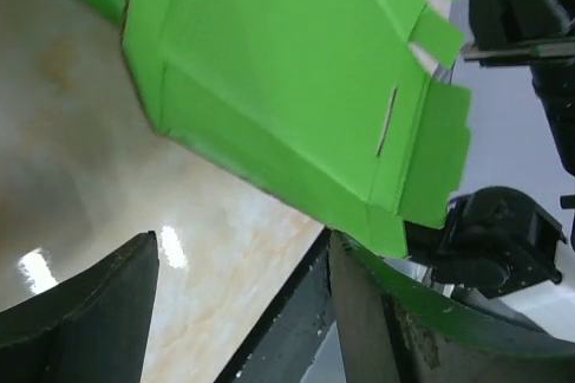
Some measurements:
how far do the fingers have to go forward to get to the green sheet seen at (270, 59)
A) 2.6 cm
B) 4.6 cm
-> B
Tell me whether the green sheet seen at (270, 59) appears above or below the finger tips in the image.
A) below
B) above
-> B
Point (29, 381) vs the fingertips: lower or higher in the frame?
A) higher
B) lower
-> B
